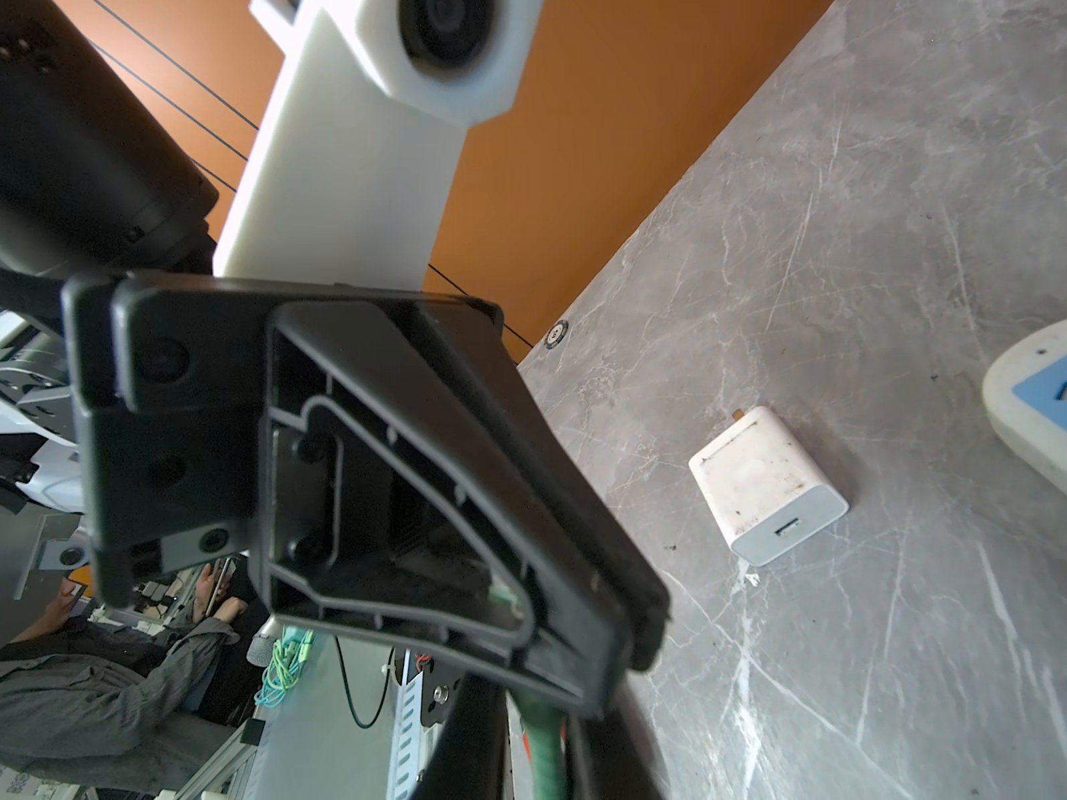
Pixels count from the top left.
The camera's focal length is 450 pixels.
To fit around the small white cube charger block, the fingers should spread 0.054 m.
